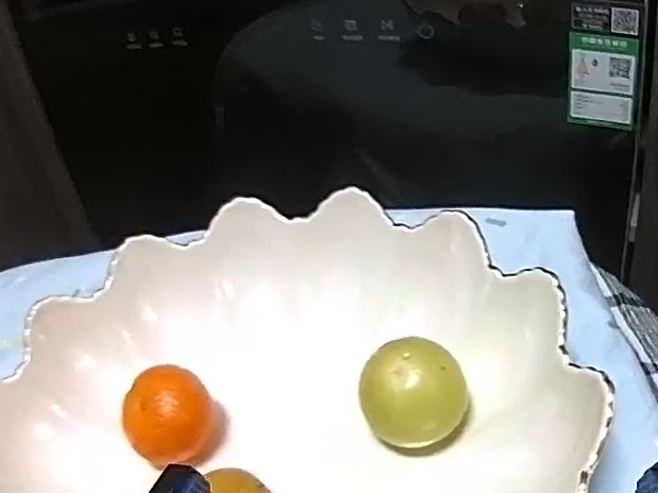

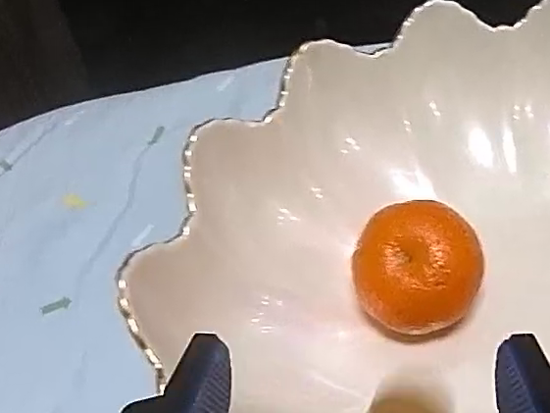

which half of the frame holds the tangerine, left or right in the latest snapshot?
right
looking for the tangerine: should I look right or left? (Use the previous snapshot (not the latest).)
left
